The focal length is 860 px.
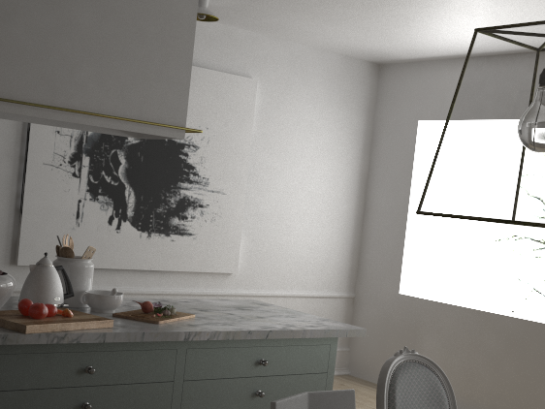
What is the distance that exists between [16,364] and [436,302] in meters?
3.57

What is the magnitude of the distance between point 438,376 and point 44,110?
176 cm

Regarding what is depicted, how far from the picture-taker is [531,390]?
528 centimetres

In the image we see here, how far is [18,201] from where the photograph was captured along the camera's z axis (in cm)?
490

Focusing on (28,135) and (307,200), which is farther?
(307,200)

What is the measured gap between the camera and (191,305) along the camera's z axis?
4090 millimetres

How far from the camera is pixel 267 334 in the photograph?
357 cm

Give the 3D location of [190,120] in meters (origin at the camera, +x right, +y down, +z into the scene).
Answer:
(-0.52, -0.53, 5.52)

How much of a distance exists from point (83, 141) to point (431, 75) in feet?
8.34

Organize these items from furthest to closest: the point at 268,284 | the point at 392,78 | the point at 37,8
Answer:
1. the point at 392,78
2. the point at 268,284
3. the point at 37,8

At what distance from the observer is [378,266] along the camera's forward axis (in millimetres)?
6404

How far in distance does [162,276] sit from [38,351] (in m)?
2.47

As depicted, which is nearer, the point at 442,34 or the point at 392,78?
the point at 442,34

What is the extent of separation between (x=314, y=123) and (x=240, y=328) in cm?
291

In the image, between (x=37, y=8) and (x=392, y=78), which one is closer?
(x=37, y=8)

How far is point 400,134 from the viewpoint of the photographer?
250 inches

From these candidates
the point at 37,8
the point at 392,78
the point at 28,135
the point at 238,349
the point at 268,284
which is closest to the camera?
the point at 37,8

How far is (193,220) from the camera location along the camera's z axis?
5581 millimetres

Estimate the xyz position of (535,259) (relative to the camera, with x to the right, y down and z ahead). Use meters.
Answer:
(1.79, 0.37, 5.82)

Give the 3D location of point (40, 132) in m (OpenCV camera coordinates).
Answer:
(-1.32, -0.41, 4.91)

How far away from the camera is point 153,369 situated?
3349 mm

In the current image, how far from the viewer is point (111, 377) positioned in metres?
3.24

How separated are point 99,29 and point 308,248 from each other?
3163 mm
